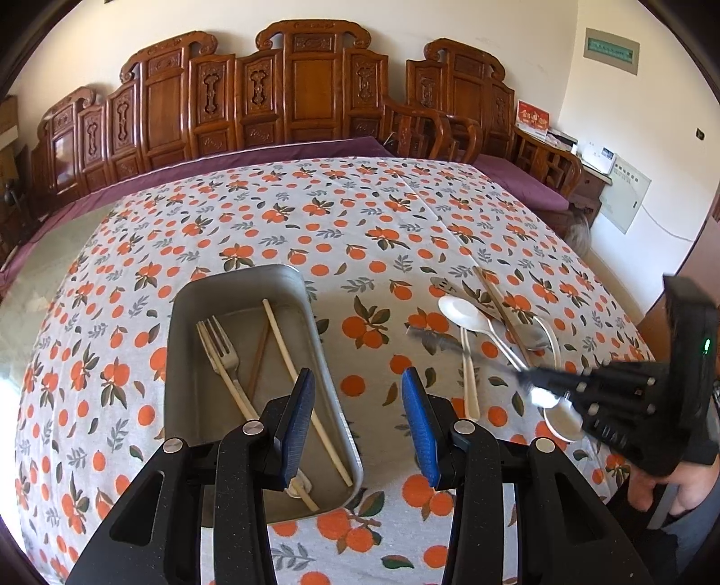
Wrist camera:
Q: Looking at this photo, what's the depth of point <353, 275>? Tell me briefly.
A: Relative to the camera, point <353, 275> sits at a depth of 326 millimetres.
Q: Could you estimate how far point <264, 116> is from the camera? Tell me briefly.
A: The distance between the lens and point <264, 116> is 960 millimetres.
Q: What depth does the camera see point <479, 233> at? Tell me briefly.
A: Point <479, 233> lies at roughly 425 millimetres from the camera.
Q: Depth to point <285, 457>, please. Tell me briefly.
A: Point <285, 457> sits 71 millimetres from the camera.
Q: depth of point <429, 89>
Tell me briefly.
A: Seen from the camera, point <429, 89> lies at a depth of 1041 millimetres.
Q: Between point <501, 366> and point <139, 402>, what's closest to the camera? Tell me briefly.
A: Depth-wise, of point <501, 366> and point <139, 402>, the nearer is point <139, 402>.
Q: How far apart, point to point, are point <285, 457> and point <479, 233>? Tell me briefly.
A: A straight line from point <285, 457> to point <479, 233> would be 451 millimetres long.
